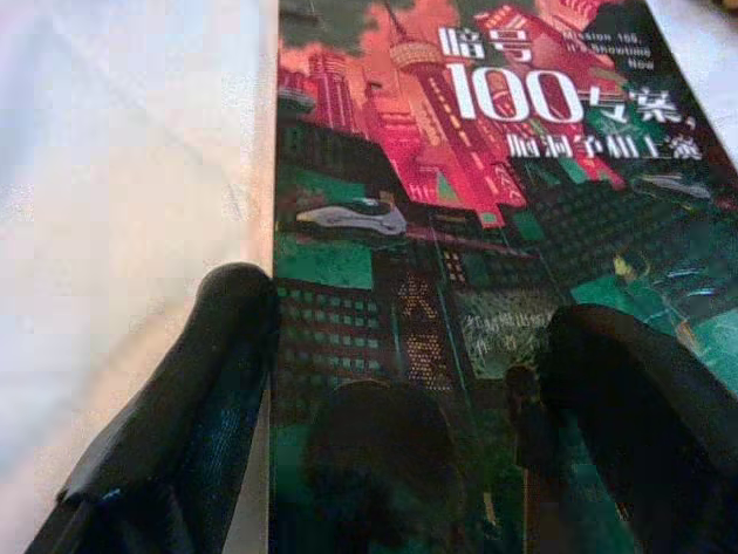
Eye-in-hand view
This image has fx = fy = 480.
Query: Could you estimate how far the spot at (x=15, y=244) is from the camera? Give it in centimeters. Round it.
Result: 11 centimeters
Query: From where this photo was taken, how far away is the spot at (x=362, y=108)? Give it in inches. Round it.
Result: 5 inches
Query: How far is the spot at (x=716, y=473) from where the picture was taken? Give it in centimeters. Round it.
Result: 5 centimeters
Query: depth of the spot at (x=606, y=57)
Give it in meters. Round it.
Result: 0.16 meters
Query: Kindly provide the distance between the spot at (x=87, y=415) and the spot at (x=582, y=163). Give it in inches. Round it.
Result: 5 inches
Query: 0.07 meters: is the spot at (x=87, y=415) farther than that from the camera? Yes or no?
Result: yes
